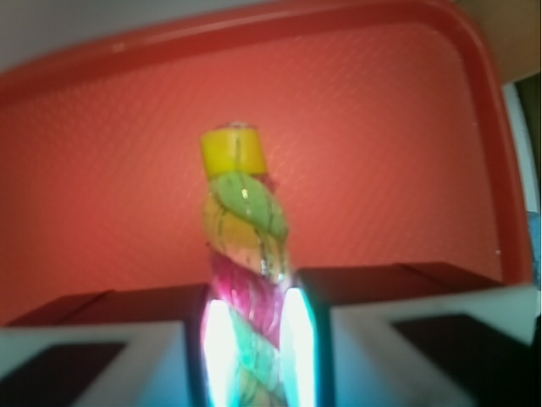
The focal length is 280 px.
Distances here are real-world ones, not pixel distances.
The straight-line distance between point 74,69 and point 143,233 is 0.12 m.
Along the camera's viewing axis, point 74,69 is 0.18 m out.
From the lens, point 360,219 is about 0.20 m away.
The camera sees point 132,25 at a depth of 0.18 m.
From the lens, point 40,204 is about 0.18 m away.
